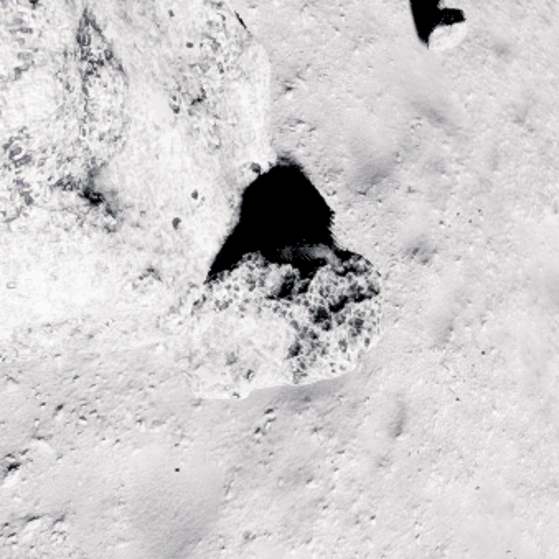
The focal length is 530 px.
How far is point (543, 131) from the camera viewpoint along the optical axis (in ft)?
29.8

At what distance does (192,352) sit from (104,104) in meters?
2.20

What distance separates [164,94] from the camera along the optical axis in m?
3.81

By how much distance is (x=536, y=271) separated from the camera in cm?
837

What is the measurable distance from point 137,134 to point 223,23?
1.57 metres

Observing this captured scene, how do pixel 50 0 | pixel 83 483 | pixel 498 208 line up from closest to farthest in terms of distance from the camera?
pixel 50 0, pixel 83 483, pixel 498 208

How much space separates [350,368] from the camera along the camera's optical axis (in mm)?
4960

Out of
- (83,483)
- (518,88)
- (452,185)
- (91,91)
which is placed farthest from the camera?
(518,88)

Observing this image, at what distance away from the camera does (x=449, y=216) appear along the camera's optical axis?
715cm

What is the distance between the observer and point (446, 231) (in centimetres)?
707

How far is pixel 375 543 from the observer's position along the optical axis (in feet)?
18.6

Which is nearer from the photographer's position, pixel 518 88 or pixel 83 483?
pixel 83 483

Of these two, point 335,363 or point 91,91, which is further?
point 335,363

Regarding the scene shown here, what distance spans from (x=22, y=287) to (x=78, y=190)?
0.69 metres

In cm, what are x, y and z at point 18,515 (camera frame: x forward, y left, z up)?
(373, 178, -160)

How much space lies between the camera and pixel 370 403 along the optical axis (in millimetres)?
5866

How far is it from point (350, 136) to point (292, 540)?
4301mm

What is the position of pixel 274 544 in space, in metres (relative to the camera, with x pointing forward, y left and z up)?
(4.95, 0.05, -2.36)

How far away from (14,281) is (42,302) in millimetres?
275

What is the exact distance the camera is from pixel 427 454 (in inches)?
249

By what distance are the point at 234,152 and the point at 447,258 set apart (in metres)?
3.54

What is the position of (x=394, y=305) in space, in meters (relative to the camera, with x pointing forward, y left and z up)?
(6.29, -1.36, -0.29)

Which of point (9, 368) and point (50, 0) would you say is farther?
point (9, 368)
